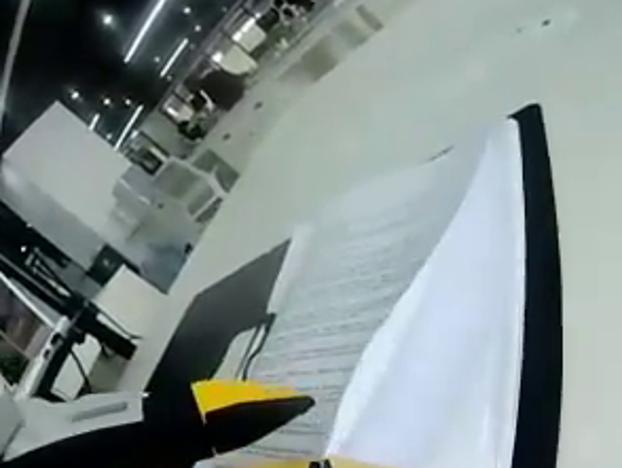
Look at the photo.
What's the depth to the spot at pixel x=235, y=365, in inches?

Approximately 13.6 inches.

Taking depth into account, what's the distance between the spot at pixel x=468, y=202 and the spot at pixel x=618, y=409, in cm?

Approximately 15.0 centimetres.

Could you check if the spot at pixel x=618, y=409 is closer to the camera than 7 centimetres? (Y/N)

N.

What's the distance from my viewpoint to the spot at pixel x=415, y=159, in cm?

Approximately 34.6 centimetres.

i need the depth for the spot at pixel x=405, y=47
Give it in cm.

Approximately 63.5 centimetres.

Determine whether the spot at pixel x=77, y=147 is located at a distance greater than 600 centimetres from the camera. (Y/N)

N.

